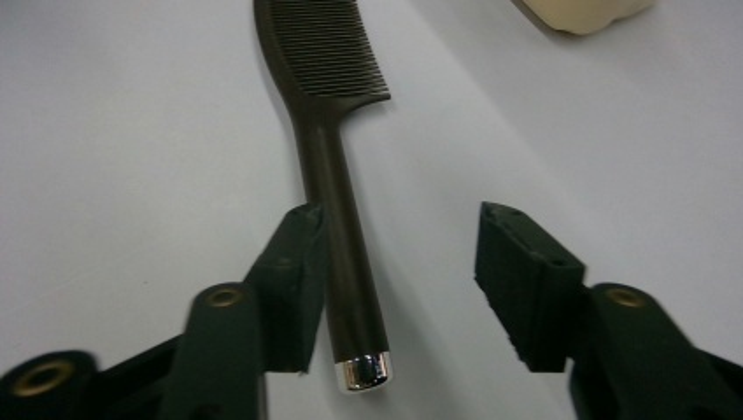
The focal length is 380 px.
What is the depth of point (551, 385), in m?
0.138
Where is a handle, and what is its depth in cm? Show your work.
Pixel: (351, 312)
Endpoints: (310, 120), (369, 387)
Size in pixels = sqrt((369 - 310)^2 + (387 - 120)^2) = 273 px
Real size ≈ 10.3 cm
Depth = focal length * real size / size in pixels = 380 * 10.3 / 273 = 14.3 cm
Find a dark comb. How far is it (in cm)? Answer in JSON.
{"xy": [318, 55], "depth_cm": 17.5}
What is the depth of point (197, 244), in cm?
15.2
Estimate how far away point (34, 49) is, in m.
0.182
